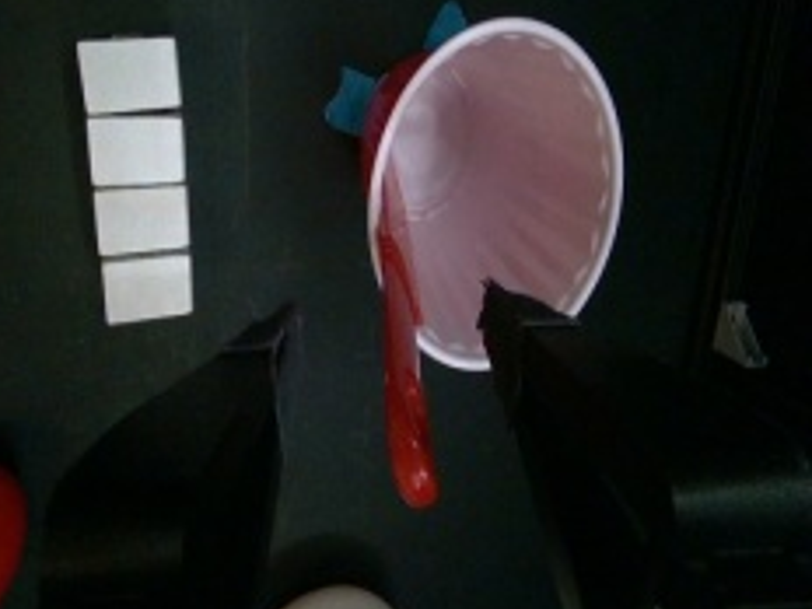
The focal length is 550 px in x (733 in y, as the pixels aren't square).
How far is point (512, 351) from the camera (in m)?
0.125
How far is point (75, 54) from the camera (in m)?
0.245
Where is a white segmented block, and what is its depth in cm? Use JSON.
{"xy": [138, 176], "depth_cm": 23.2}
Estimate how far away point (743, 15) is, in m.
0.375
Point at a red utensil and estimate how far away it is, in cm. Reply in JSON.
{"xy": [404, 334], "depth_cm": 15.0}
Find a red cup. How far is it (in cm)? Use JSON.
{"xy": [512, 176], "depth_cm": 28.2}
